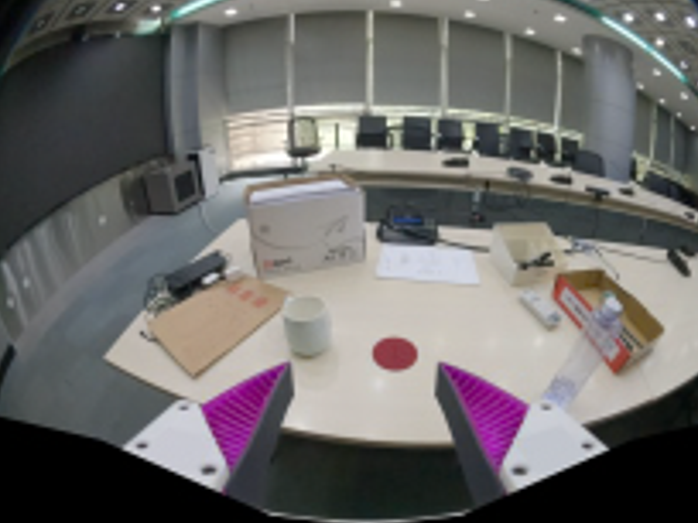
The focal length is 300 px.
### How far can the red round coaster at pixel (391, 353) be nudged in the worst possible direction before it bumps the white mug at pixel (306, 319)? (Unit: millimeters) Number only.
85

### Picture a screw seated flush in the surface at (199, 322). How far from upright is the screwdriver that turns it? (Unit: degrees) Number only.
4

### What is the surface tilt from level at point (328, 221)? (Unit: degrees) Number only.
90

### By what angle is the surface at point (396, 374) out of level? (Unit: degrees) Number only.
0

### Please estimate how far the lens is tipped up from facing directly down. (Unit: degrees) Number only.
60

